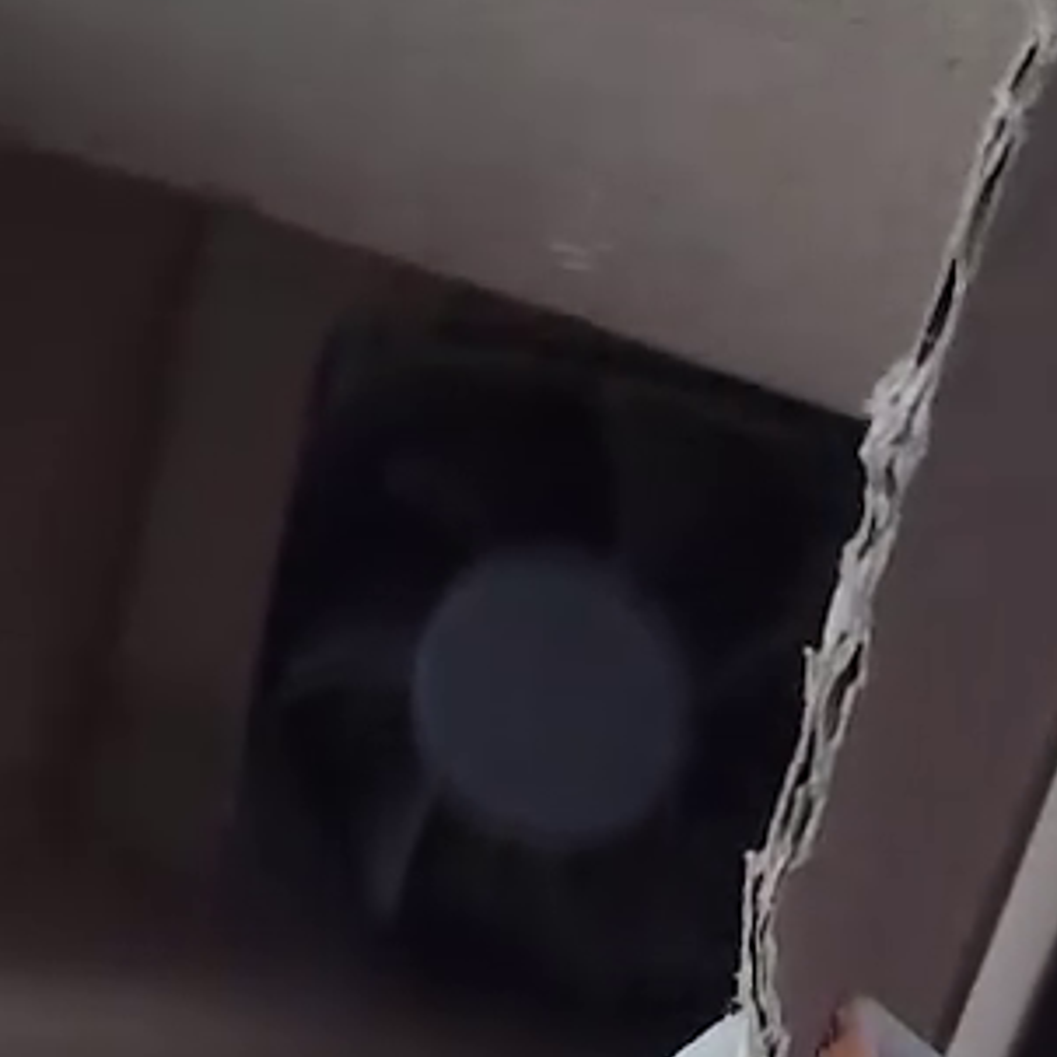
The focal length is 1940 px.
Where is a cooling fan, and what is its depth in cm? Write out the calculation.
Position in the image: (540, 694)
Edges: (465, 979), (609, 362)
Size in the image = sqrt((609 - 465)^2 + (979 - 362)^2) = 634 px
Actual size ≈ 9.8 cm
Depth = focal length * actual size / size in the image = 1940 * 9.8 / 634 = 30.0 cm
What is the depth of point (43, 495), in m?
0.281
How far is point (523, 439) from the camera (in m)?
0.277
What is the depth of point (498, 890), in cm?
29.2
